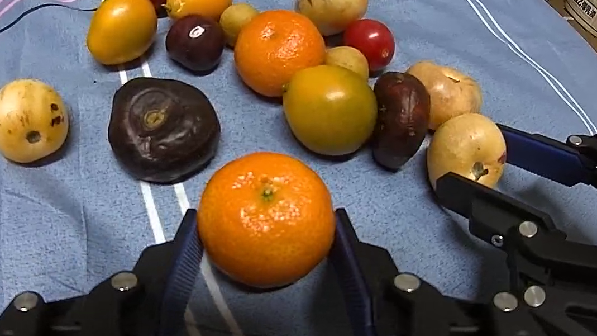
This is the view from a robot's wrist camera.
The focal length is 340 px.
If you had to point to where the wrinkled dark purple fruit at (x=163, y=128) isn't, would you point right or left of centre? Right
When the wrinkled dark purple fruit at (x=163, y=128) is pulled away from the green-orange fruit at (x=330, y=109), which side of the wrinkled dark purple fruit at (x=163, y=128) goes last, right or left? Right
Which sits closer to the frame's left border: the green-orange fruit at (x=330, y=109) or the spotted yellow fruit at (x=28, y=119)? The spotted yellow fruit
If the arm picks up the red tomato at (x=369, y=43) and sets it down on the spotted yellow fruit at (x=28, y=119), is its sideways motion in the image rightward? No
